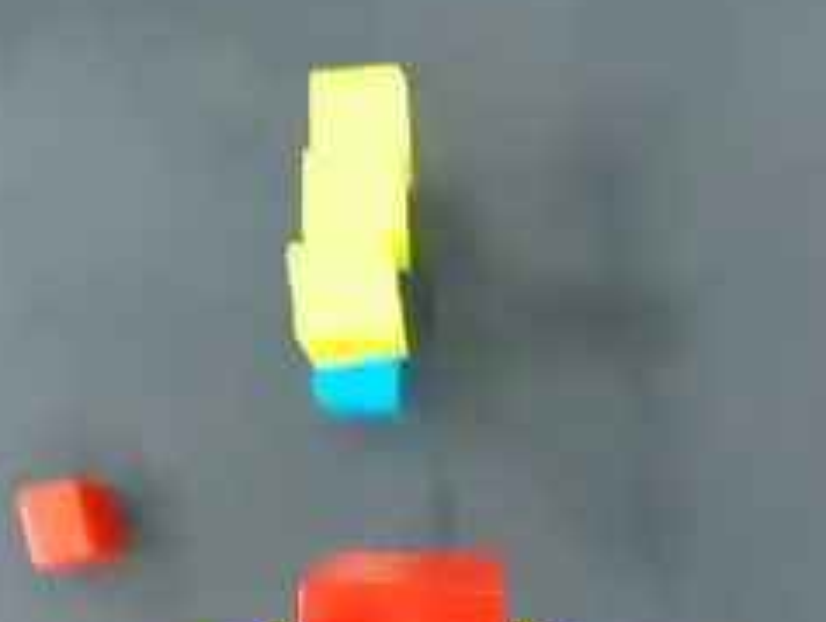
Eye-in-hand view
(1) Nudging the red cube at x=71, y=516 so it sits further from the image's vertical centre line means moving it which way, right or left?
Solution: left
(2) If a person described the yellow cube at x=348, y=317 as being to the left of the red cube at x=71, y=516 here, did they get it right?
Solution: no
